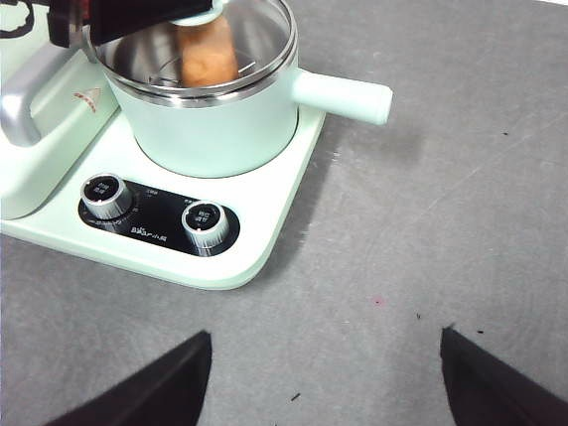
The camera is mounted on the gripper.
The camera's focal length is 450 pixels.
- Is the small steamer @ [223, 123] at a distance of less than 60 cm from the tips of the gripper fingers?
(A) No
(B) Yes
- (B)
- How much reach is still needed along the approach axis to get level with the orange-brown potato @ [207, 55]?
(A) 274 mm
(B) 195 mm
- (A)
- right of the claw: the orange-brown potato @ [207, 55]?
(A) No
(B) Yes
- (A)
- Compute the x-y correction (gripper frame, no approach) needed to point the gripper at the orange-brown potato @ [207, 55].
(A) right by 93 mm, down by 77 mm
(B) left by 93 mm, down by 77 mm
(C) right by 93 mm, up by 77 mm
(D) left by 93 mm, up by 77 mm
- (D)
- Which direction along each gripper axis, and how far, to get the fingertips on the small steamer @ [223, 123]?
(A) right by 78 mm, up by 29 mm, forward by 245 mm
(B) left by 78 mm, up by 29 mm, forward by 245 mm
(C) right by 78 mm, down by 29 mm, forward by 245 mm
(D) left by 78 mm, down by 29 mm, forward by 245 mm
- (B)
